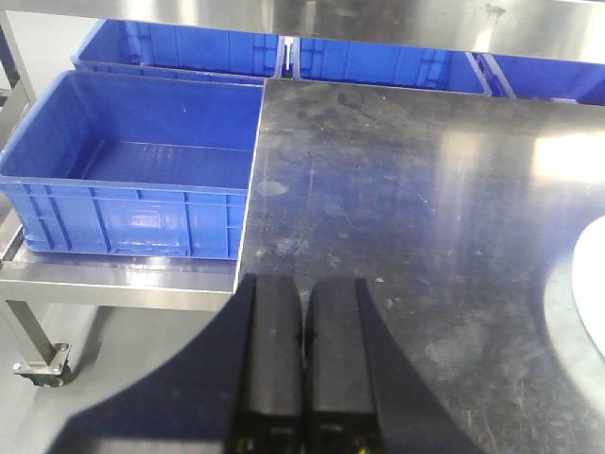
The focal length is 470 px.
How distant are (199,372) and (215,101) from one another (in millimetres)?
904

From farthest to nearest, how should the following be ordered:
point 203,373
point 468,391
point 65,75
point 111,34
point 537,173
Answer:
1. point 111,34
2. point 65,75
3. point 537,173
4. point 468,391
5. point 203,373

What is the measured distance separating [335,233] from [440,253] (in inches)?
3.00

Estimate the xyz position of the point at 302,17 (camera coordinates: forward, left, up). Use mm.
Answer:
(441, -12, 174)

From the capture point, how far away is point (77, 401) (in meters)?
1.079

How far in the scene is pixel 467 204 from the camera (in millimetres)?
374

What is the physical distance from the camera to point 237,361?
0.081 metres

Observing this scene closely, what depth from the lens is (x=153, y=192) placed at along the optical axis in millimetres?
696

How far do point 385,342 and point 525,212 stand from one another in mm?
328

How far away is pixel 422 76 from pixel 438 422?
1083mm

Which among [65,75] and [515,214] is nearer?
[515,214]

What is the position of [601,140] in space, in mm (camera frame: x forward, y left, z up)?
(451, -299, 59)

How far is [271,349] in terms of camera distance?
0.091 meters

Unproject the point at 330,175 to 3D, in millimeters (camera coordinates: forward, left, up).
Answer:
(388, -34, 23)

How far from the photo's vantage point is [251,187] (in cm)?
37.2

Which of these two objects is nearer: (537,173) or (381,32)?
(537,173)

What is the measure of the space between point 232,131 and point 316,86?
0.530m

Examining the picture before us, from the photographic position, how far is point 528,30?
44.5 cm

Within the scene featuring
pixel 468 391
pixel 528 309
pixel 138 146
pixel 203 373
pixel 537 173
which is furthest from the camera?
pixel 138 146

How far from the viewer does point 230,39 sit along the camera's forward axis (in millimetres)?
1214

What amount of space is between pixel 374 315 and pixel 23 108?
1.445 metres

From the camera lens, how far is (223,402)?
69 mm

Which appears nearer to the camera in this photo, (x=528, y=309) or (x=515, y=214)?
(x=528, y=309)
